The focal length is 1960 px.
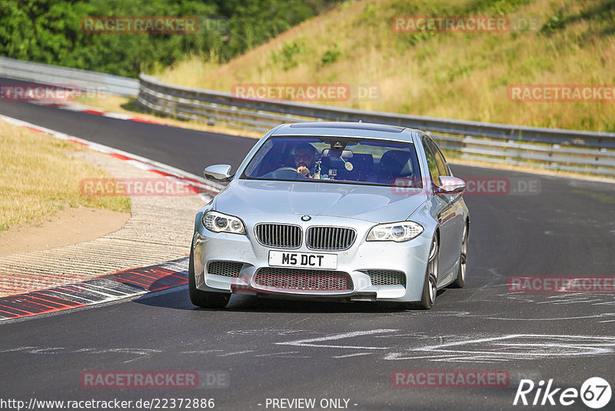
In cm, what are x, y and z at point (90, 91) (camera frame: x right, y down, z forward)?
(-840, -439, 7587)

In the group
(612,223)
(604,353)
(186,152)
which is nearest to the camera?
(604,353)

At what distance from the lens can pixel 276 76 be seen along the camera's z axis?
7862 centimetres

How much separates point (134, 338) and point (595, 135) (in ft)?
110

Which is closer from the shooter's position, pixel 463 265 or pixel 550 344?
pixel 550 344

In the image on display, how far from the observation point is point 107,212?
2844 cm

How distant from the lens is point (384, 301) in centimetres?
1664

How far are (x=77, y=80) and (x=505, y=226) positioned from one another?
51013 mm

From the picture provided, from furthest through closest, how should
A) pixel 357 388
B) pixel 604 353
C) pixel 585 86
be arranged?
pixel 585 86
pixel 604 353
pixel 357 388

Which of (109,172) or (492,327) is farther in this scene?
(109,172)

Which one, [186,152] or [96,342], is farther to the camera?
[186,152]

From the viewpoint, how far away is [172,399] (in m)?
11.2

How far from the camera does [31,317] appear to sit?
52.1 ft

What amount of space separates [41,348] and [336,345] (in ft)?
6.91

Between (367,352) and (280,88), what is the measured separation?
199 ft

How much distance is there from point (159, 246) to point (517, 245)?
5273 mm

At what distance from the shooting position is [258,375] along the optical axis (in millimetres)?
12250

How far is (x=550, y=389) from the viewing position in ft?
39.2

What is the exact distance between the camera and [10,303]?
55.4 ft

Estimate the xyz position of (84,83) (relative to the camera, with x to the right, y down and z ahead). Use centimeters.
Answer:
(-892, -487, 7837)

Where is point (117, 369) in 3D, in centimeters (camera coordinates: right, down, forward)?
(-121, 103, 1242)

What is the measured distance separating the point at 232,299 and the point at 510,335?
3.56 m

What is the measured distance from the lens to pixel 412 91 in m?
67.0
